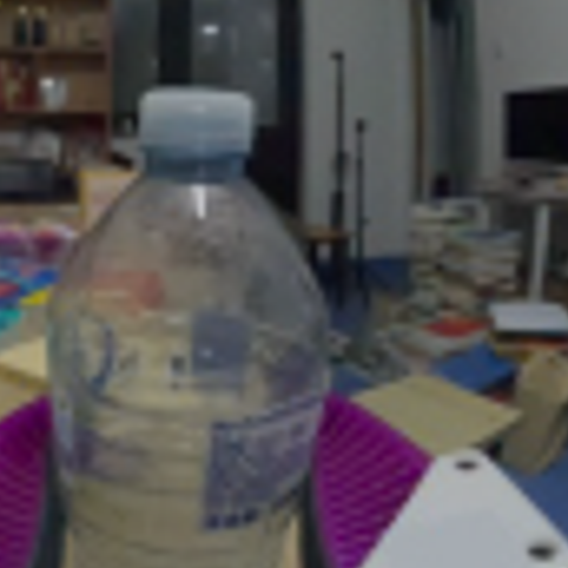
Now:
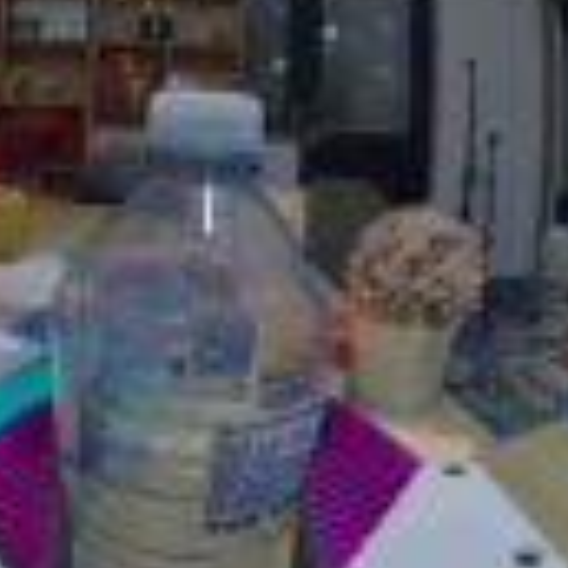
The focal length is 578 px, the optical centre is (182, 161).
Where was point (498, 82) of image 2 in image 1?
[366, 72]
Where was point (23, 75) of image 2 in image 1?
out of view
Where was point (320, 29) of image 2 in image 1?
[189, 29]
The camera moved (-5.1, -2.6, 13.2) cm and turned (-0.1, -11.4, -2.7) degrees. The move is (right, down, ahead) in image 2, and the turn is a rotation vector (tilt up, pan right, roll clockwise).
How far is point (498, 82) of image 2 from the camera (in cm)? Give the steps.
Same point in image 1: (366, 72)
Lens distortion: too large to triangulate
Depth ~ 343.7 cm
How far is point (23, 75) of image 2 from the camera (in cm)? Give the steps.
Same point in image 1: out of view, so can't triangulate
Depth ~ 334.0 cm
